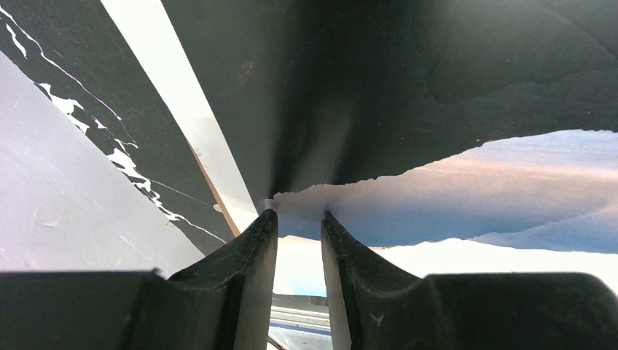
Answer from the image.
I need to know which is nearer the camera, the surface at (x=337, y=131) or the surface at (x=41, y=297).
the surface at (x=41, y=297)

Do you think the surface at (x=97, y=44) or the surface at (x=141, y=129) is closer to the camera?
the surface at (x=97, y=44)

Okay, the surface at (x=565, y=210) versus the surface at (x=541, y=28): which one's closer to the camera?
the surface at (x=541, y=28)

